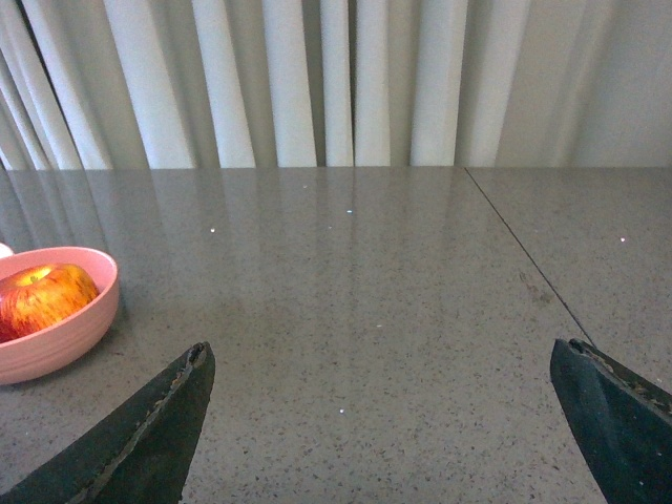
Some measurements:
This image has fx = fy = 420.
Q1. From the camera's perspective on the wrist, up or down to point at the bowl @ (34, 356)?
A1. Down

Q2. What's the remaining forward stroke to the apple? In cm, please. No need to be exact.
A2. Approx. 18 cm

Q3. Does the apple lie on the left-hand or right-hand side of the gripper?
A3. Left

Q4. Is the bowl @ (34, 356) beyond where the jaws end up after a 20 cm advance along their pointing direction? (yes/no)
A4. No

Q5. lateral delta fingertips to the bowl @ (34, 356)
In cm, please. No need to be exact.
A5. 21 cm to the left

